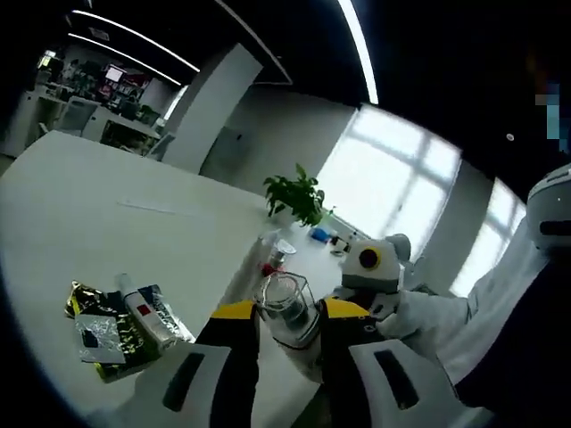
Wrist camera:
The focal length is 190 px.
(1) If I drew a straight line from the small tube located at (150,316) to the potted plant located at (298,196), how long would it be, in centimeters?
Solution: 94.8 centimeters
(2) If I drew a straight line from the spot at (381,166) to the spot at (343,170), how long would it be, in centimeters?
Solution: 54.9 centimeters
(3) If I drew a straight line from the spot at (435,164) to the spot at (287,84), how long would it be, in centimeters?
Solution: 303.6 centimeters
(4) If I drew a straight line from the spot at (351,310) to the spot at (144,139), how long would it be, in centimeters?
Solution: 361.1 centimeters
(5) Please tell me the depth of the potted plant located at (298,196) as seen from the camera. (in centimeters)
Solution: 105.2 centimeters
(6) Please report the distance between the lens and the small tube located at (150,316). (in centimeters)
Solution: 15.6 centimeters
